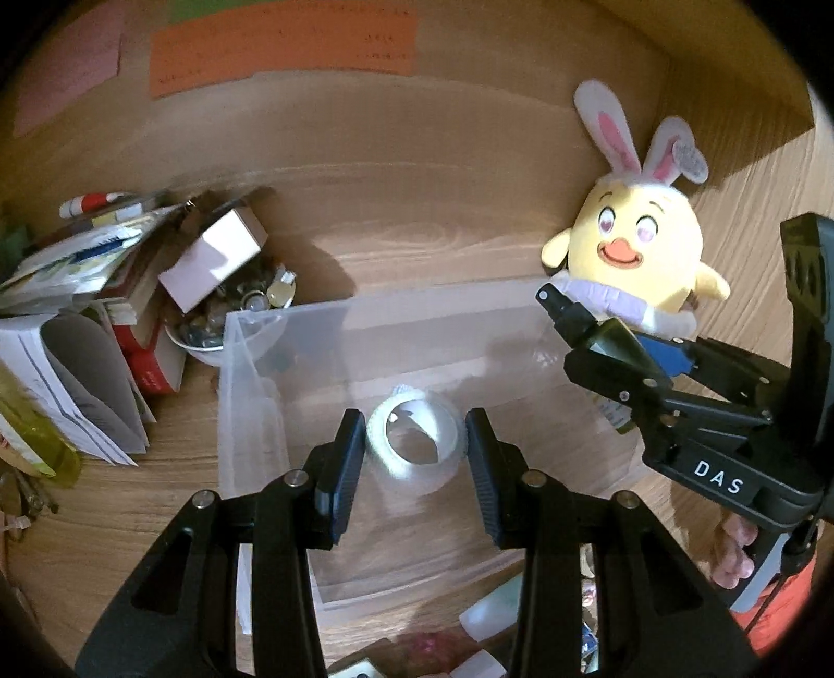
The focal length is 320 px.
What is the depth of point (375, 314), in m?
0.20
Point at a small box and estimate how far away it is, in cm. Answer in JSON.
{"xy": [235, 236], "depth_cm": 17.3}
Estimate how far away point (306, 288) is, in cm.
29.3
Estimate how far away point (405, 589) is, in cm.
13.7
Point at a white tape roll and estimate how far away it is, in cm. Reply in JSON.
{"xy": [427, 410], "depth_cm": 11.9}
